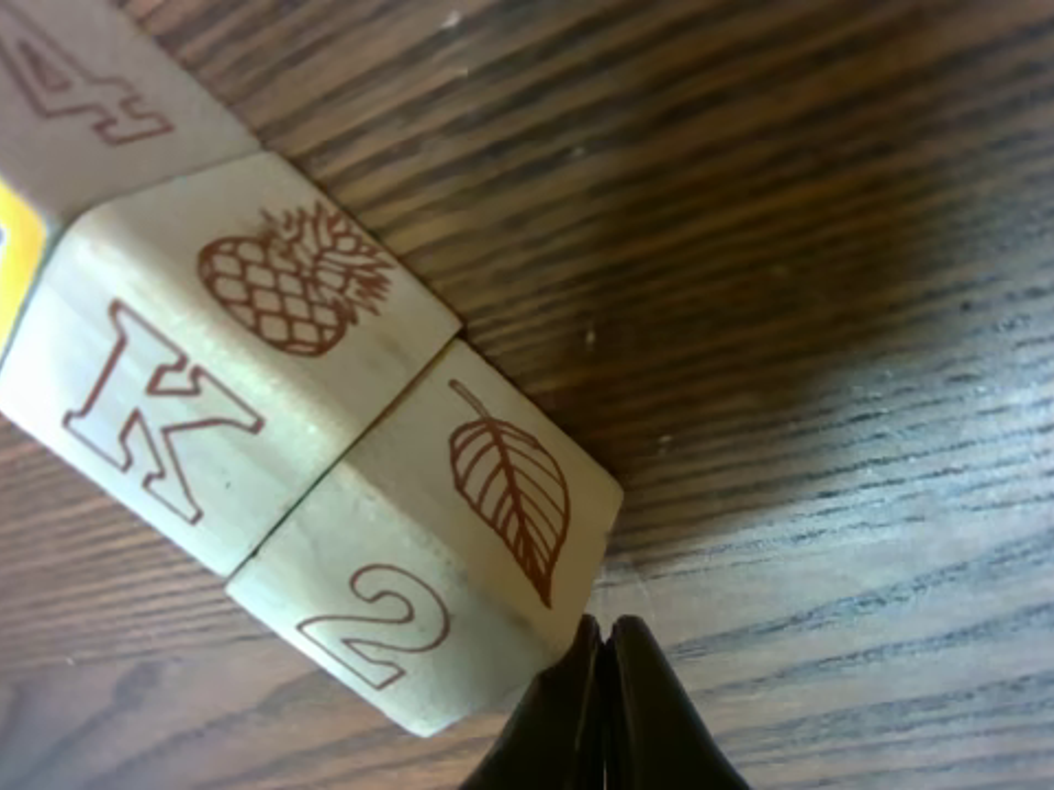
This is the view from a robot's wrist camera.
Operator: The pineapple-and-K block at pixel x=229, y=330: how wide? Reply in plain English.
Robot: 3.2 centimetres, roughly.
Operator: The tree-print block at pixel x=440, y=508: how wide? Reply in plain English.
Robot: 3.9 centimetres, roughly.
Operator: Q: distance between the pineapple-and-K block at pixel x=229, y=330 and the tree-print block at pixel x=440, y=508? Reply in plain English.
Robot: That's roughly 2.7 centimetres.
